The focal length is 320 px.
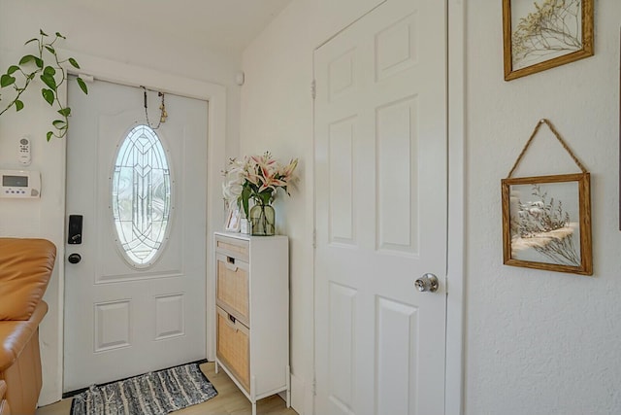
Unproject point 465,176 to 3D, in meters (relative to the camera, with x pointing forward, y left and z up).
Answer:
(1.10, -0.53, 0.11)

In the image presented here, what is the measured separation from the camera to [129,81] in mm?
2281

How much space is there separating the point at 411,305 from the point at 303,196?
2.98ft

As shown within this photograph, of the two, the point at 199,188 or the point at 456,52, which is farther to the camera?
the point at 199,188

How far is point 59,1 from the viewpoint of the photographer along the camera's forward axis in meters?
2.04

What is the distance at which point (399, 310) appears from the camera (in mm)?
1331

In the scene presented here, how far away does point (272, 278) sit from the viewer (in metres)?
1.92

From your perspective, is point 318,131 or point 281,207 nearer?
point 318,131

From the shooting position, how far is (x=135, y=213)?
7.72ft

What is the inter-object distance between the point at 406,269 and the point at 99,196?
2098mm

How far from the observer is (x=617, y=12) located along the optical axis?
783mm

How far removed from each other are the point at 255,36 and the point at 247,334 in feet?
6.98

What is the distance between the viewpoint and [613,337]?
790 millimetres

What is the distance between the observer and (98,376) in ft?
7.22

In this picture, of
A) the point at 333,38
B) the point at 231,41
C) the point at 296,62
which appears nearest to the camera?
the point at 333,38

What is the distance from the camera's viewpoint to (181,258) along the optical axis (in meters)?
2.52

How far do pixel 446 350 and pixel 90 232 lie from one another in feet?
7.50

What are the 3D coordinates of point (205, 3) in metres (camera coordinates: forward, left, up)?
(2.05, 0.67, 1.30)

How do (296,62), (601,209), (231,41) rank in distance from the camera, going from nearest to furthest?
(601,209)
(296,62)
(231,41)

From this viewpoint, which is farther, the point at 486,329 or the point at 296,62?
the point at 296,62

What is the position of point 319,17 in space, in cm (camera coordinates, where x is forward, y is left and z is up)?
(179, -5, 105)

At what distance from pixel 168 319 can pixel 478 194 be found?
234 centimetres

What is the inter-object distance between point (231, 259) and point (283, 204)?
0.49 metres
